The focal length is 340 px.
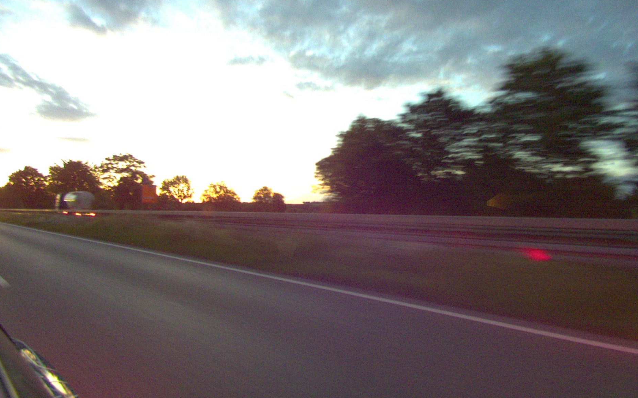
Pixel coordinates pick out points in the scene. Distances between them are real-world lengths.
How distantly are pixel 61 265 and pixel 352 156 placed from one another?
57.9ft

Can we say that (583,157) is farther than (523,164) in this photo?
No

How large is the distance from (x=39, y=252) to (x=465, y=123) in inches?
796

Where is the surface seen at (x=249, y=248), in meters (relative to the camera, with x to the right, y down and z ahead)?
(-2.06, 1.44, 10.04)

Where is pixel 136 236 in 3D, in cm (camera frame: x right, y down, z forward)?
(-725, 147, 1341)

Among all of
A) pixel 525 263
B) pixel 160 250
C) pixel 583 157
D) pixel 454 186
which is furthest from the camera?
pixel 454 186

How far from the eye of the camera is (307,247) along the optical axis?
8977 mm

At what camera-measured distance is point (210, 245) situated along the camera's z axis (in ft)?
34.9

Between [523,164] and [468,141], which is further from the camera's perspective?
[468,141]

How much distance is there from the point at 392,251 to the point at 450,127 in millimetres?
16083

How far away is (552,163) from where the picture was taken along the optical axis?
17205mm

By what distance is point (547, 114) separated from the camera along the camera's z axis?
16729 mm

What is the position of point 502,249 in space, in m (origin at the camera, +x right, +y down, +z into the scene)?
(3.78, 1.01, 7.08)

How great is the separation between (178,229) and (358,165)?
1447 cm

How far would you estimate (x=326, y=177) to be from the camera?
30853 millimetres

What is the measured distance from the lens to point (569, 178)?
19.4 metres

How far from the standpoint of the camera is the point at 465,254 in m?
6.96

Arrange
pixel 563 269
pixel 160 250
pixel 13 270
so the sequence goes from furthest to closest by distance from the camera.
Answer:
pixel 160 250 → pixel 13 270 → pixel 563 269

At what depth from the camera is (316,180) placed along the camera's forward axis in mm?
33736

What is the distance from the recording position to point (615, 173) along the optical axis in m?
15.8

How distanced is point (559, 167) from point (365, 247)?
1618 cm

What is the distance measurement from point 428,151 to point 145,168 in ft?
169

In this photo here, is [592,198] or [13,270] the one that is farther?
[592,198]
